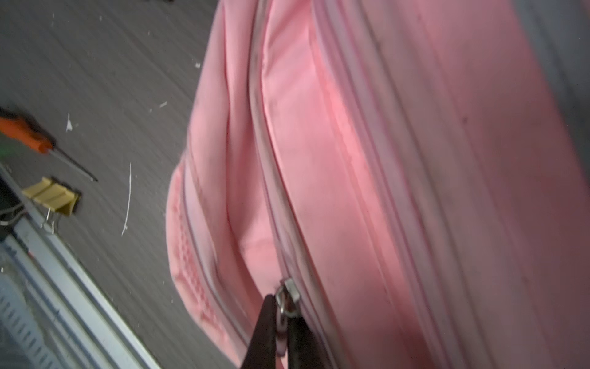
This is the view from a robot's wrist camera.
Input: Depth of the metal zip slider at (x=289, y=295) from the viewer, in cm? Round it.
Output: About 9 cm
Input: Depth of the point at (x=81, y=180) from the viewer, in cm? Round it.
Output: About 25 cm
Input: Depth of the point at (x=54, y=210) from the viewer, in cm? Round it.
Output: About 24 cm
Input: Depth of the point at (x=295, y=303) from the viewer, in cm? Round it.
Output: About 9 cm
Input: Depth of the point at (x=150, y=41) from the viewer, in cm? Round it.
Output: About 24 cm
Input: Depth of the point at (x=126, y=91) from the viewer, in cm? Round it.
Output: About 24 cm
